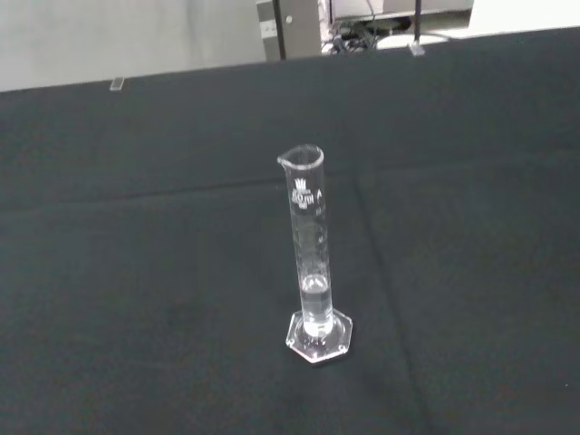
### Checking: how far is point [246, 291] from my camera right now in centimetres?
55.0 cm.

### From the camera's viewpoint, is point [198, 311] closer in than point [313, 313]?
No.

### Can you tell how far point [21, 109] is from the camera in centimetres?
88.2 cm.

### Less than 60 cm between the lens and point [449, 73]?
No.

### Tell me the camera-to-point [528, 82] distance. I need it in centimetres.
82.2 cm.

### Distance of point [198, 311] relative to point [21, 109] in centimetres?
55.1 cm.

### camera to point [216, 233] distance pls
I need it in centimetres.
62.0 cm.

